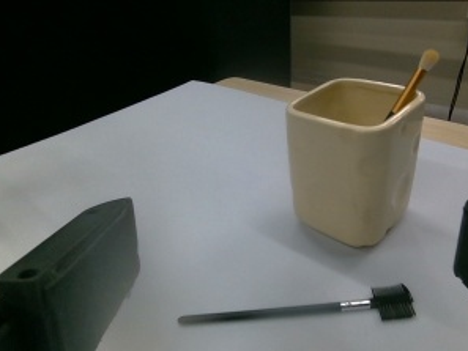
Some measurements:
Input: Moving rightward in the image from the makeup brush at pixel x=430, y=55, is the gripper heading toward or away from the cream square cup at pixel x=352, y=147?
Output: away from
Input: If this photo were rotated 90 degrees clockwise, would the cream square cup at pixel x=352, y=147 be above or below the makeup brush at pixel x=430, y=55?
Output: above
Input: Turn the image a quarter turn anticlockwise: which of the makeup brush at pixel x=430, y=55 or the cream square cup at pixel x=352, y=147 is then nearer the right-hand edge?
Output: the cream square cup
Input: If you slide a card upward over the picture from the bottom, which of the makeup brush at pixel x=430, y=55 or the cream square cup at pixel x=352, y=147 disappears later?
Output: the makeup brush
